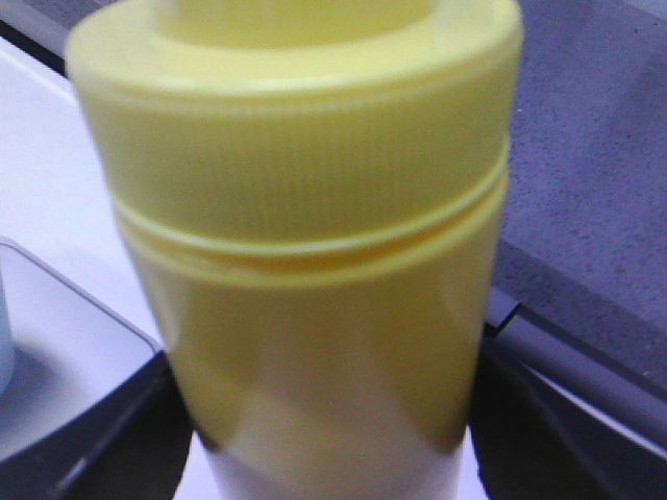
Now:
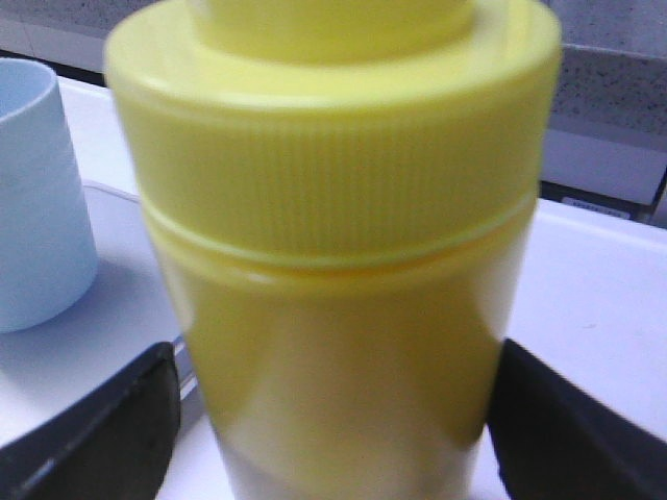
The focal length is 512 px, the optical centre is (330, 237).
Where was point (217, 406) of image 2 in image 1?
moved
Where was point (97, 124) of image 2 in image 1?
[17, 111]
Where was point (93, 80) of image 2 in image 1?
[17, 40]
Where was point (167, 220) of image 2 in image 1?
moved
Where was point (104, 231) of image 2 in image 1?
[18, 309]
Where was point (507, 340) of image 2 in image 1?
on the gripper
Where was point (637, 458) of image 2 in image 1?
on the gripper
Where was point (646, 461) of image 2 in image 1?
on the gripper
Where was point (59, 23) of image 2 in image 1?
out of view
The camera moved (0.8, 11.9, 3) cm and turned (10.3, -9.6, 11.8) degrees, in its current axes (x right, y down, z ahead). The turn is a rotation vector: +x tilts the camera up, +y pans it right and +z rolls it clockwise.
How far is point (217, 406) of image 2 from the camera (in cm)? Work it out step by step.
In image 1: it moved, so can't triangulate
Depth ≈ 9.2 cm
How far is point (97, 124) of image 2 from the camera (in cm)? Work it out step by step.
In image 1: (17, 111)
Lens distortion: small
Corrected for the turn = (17, 111) rotated by (-10.3, 9.6, -11.8) degrees = (120, 263)
Disparity in y = 263 - 124 = 139 px
Pixels from centre = 263 - 237 = 26 px
Depth = (focal length · move down - pixels from centre · move ahead) / disparity = (512 · 11.9 - 26 · 3) / 139 = (6092.8 - 78) / 139 = 6014.8 / 139 = 43.3 cm
